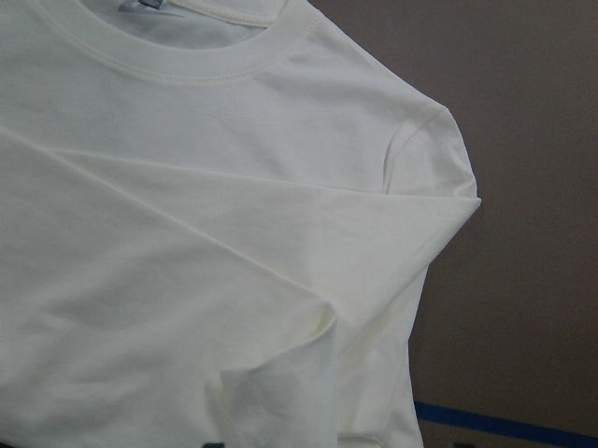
The spot at (x=445, y=141) appears at a camera distance of 316 millimetres.
The distance of the spot at (x=431, y=112) from the spot at (x=76, y=332) is about 269 millimetres.
The camera sees the spot at (x=405, y=115) at a depth of 313 millimetres.
In this image, the depth of the spot at (x=76, y=332) is roughly 220 millimetres.
In the real scene, the spot at (x=445, y=141) and the spot at (x=405, y=115) are separated by 35 millimetres, point to point.
From the camera's viewpoint, the farther of the spot at (x=565, y=410) and the spot at (x=199, y=335) is the spot at (x=565, y=410).
